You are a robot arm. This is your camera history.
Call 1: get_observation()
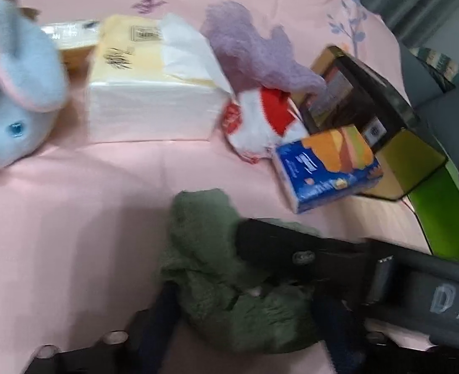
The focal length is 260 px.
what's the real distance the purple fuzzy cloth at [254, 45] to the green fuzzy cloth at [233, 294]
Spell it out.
one hundred seventy-one millimetres

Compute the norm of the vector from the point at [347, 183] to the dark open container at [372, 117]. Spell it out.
seventy-one millimetres

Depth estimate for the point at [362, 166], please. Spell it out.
one hundred sixty-eight millimetres

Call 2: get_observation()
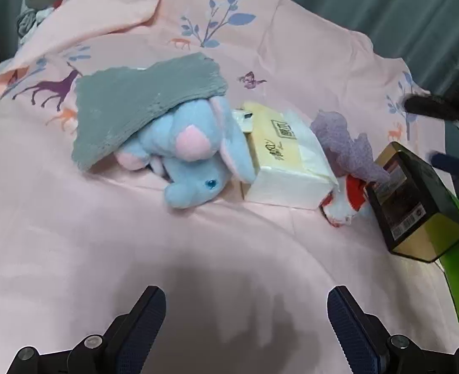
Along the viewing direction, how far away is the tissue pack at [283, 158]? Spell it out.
two hundred thirty-six millimetres

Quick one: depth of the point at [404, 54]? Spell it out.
nine hundred four millimetres

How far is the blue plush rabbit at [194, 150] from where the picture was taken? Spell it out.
one hundred sixty-two millimetres

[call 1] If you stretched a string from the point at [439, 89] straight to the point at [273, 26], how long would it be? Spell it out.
eight hundred thirty-four millimetres

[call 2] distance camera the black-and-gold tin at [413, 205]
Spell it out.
two hundred sixty-one millimetres

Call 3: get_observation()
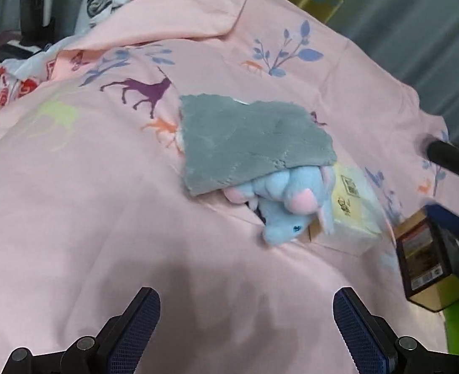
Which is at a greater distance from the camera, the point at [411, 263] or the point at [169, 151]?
the point at [411, 263]

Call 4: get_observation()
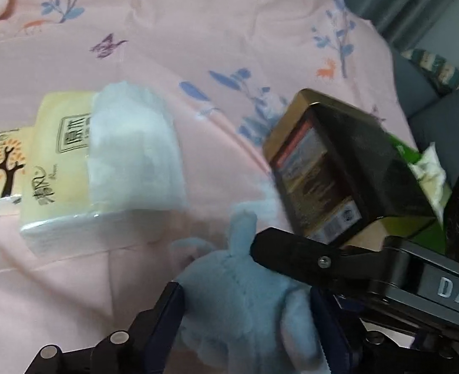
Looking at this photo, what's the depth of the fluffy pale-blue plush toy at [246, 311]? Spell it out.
ninety-eight millimetres

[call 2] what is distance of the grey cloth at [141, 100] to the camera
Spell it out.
one hundred seventy millimetres

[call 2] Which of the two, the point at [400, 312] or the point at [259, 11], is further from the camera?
the point at [259, 11]

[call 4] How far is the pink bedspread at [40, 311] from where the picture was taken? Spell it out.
one hundred twelve millimetres

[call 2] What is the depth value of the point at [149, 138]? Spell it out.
one hundred seventy-five millimetres

